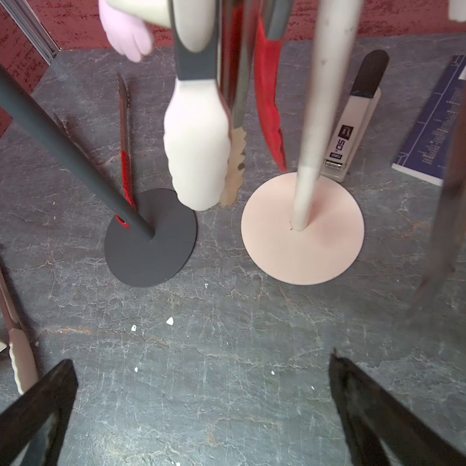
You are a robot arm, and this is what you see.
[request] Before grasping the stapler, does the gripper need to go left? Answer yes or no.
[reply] No
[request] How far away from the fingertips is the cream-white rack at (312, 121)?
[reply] Around 15.2 centimetres to the cream-white rack.
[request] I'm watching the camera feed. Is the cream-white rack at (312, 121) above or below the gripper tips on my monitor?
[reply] In the image, the cream-white rack at (312, 121) is above the gripper tips.
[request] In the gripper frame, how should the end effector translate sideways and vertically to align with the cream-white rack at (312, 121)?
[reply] The gripper should go 7.0 centimetres right and 7.0 centimetres up.
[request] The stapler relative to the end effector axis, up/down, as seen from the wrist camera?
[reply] Looks like 5.5 centimetres up.
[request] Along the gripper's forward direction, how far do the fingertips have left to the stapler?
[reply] 27.0 centimetres from the fingertips.
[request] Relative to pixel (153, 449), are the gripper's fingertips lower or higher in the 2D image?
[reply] The gripper's fingertips are higher in the 2D image.
